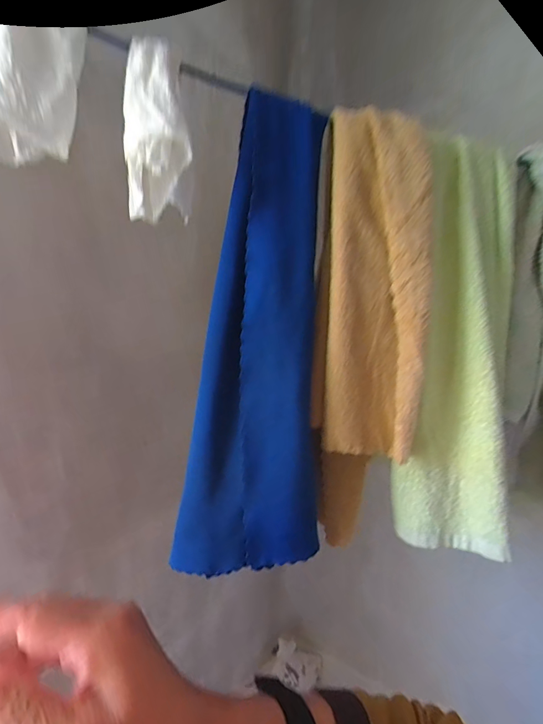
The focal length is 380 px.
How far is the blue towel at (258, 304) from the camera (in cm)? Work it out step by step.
Endpoints: (310, 105), (230, 574)
Actual size ≈ 40.0 cm
Size in pixels = √((310 - 230)² + (574 - 105)²) = 476 px
Depth = focal length × actual size / size in pixels = 380 × 40.0 / 476 = 31.9 cm
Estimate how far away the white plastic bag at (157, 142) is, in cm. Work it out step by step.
Endpoints: (148, 37), (156, 223)
Actual size ≈ 14.8 cm
Size in pixels = √((156 - 148)² + (223 - 37)²) = 186 px
Depth = focal length × actual size / size in pixels = 380 × 14.8 / 186 = 30.2 cm
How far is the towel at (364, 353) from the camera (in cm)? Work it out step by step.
Endpoints: (367, 106), (342, 547)
Actual size ≈ 40.6 cm
Size in pixels = √((367 - 342)² + (547 - 106)²) = 442 px
Depth = focal length × actual size / size in pixels = 380 × 40.6 / 442 = 34.9 cm
